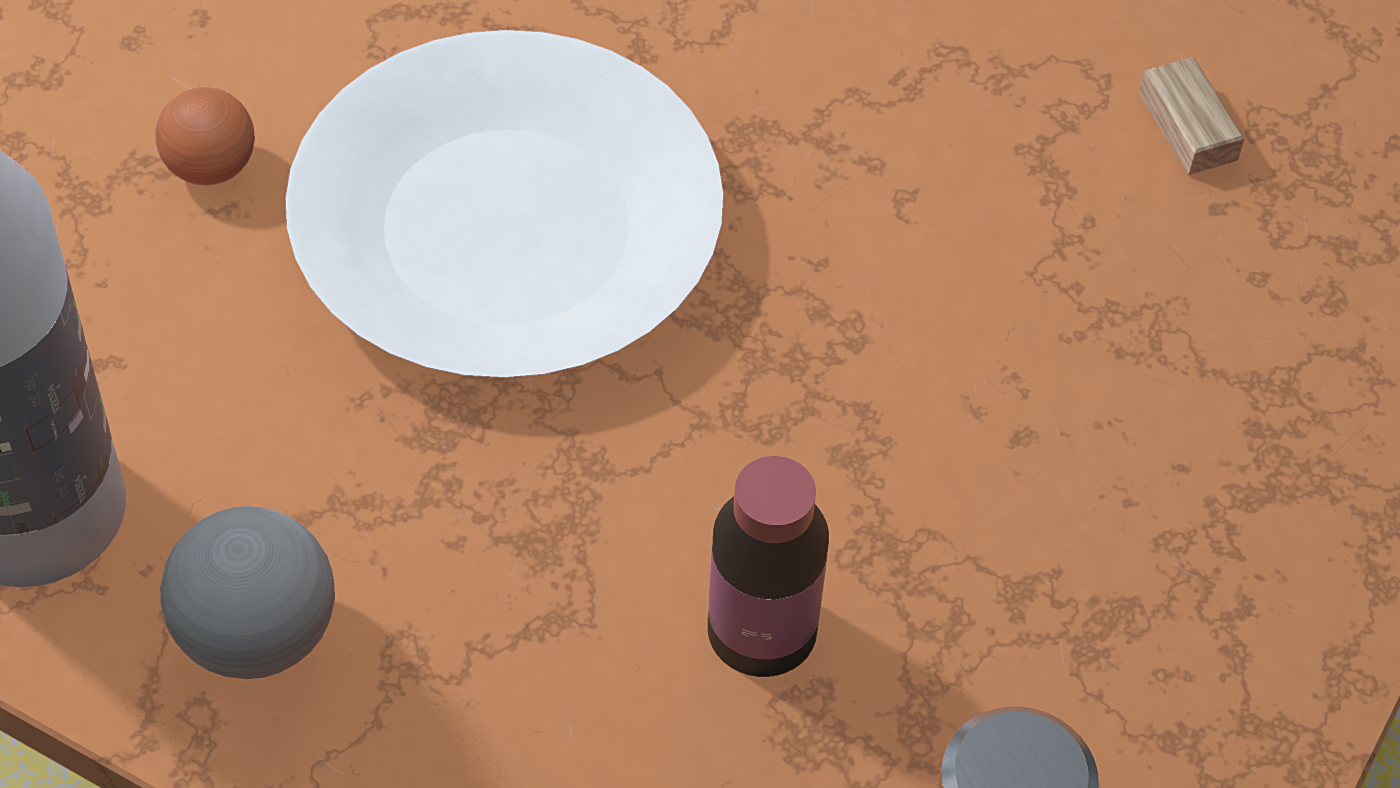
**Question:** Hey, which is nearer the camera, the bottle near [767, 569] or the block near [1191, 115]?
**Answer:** That's the bottle.

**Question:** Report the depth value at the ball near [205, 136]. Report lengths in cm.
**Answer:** Maybe 120 cm.

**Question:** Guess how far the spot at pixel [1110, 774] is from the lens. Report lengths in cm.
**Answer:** 109 cm, roughly.

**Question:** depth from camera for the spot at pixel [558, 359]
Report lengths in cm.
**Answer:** About 116 cm.

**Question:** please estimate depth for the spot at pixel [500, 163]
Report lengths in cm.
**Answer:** 124 cm.

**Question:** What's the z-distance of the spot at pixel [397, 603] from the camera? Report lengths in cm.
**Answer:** 112 cm from the camera.

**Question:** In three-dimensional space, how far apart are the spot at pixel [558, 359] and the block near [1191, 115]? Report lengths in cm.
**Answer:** Looks like 31 cm.

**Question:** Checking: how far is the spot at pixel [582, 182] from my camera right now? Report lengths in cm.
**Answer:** It's roughly 124 cm from the lens.

